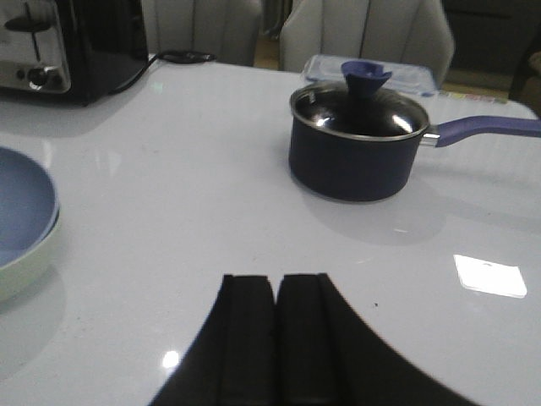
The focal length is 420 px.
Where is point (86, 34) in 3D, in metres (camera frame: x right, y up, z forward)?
(-0.272, 0.239, 0.632)

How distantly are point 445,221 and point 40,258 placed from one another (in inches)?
16.59

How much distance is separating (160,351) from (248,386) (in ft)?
0.90

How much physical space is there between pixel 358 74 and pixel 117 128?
366 millimetres

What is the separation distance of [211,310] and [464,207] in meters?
0.49

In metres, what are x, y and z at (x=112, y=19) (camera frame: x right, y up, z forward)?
(-0.258, 0.287, 0.695)

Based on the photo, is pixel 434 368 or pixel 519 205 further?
pixel 519 205

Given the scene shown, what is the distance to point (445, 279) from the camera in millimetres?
412

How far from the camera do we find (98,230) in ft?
1.43

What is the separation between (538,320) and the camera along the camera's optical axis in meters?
0.38

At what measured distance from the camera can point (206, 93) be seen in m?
0.77

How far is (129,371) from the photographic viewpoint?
0.31m

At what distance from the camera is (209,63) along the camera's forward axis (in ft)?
3.02

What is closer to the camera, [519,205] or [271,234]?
[271,234]

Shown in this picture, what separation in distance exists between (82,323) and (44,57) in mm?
462

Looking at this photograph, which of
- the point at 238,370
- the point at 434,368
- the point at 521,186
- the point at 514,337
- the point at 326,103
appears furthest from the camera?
the point at 521,186

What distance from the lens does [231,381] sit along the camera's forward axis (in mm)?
76

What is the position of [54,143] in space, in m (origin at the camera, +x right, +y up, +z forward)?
(-0.296, 0.069, 0.582)

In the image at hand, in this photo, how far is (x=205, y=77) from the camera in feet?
2.75

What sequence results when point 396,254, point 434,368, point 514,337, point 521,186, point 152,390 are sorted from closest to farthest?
1. point 152,390
2. point 434,368
3. point 514,337
4. point 396,254
5. point 521,186

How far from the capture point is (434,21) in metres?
1.18

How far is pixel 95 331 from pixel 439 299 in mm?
301

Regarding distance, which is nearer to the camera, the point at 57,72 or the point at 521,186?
the point at 521,186
